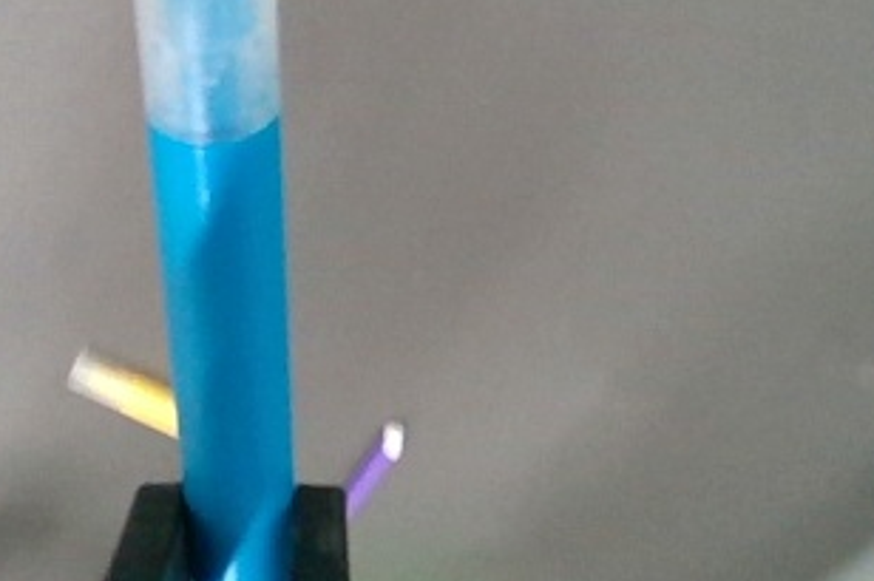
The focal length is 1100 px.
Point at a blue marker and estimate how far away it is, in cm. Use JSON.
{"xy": [222, 318], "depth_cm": 13.2}
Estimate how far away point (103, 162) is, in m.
0.562
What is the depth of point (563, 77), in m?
0.567
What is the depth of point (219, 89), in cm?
12.0
